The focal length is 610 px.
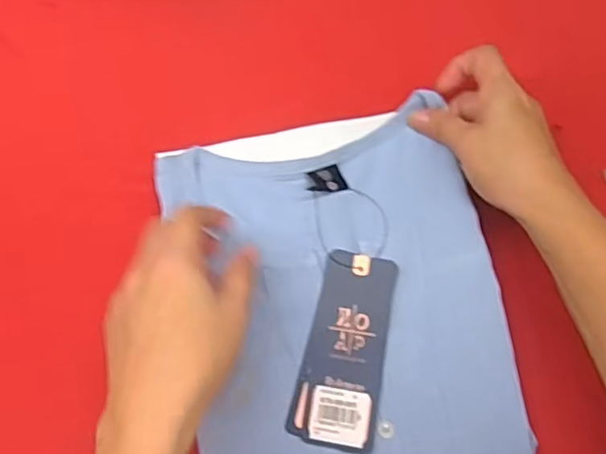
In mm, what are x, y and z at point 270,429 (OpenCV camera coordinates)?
(-21, 126, 380)

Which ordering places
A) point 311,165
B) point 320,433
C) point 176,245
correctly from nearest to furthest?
point 176,245 → point 320,433 → point 311,165

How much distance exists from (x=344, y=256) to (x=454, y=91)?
5.60 inches

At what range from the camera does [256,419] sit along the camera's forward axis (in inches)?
15.03

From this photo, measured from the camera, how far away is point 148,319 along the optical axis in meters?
0.303

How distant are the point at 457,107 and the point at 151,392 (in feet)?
0.958

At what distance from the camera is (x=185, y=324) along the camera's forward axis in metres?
0.306

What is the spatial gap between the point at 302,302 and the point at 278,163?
0.102m

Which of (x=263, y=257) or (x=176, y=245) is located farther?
(x=263, y=257)

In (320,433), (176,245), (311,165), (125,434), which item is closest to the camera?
(125,434)

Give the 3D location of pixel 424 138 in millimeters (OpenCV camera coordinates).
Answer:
(85, -62, 432)

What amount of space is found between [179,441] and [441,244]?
0.691 ft

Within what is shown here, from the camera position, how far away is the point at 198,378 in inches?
11.83

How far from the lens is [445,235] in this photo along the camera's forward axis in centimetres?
40.8

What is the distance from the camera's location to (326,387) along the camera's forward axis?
0.383 meters

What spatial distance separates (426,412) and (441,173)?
158 millimetres

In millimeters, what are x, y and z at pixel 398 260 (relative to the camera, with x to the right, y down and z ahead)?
(62, 22, 404)

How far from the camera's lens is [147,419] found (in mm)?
285

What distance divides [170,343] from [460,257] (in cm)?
20.0

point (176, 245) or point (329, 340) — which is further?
point (329, 340)

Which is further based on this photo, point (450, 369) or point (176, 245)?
point (450, 369)

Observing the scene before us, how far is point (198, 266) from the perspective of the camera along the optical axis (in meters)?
0.328

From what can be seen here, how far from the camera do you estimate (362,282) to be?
39.7 cm
